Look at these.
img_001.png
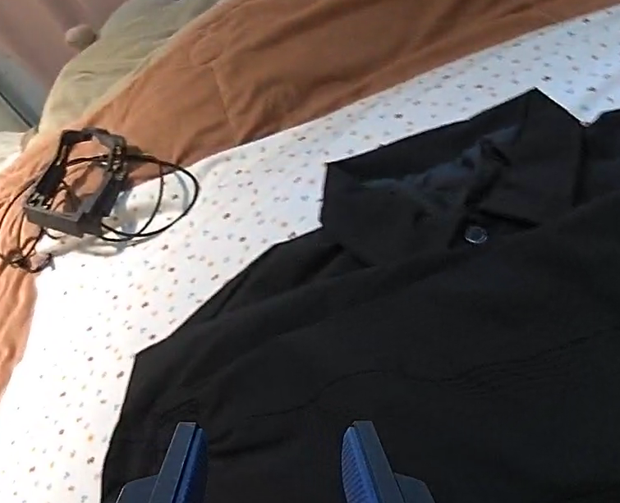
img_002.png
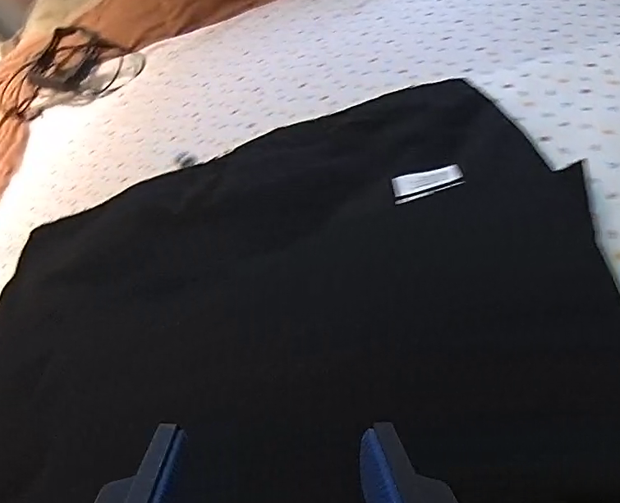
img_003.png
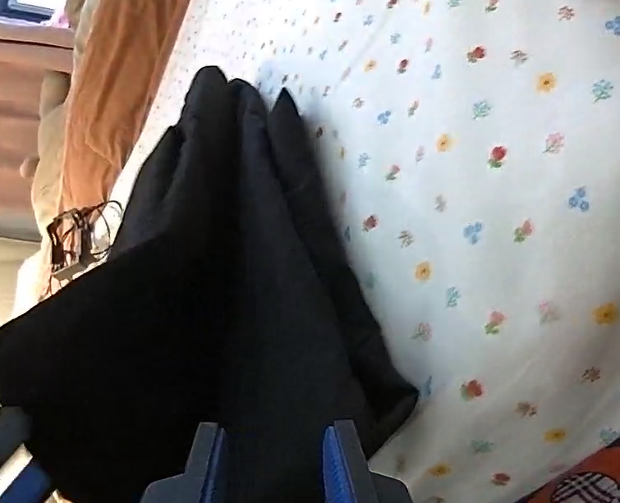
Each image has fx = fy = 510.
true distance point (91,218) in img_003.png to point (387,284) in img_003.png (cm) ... 94.8
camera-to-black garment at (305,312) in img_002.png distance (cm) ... 29.5
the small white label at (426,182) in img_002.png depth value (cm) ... 32.9
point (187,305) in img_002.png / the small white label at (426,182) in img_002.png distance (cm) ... 18.0
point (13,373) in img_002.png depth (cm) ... 36.1
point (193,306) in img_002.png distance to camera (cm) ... 33.3
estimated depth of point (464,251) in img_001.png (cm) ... 27.2
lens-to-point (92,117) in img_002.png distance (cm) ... 78.8
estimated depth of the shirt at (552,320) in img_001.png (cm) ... 21.3
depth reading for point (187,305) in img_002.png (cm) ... 33.5
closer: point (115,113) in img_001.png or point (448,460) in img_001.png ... point (448,460) in img_001.png
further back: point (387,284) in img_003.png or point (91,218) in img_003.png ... point (91,218) in img_003.png
